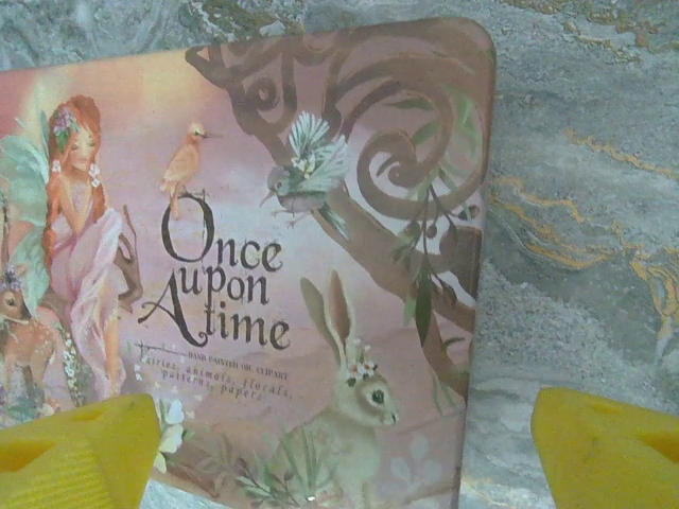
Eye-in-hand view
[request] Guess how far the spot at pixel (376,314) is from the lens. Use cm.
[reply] Roughly 13.5 cm from the viewpoint.
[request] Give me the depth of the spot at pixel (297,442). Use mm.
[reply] 149 mm, roughly.
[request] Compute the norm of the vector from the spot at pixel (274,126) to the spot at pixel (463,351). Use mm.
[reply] 98 mm
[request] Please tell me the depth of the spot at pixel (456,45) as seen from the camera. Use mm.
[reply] Estimated at 122 mm.
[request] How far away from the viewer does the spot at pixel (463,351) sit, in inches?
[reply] Estimated at 5.0 in.
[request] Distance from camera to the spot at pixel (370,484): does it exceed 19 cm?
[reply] nope
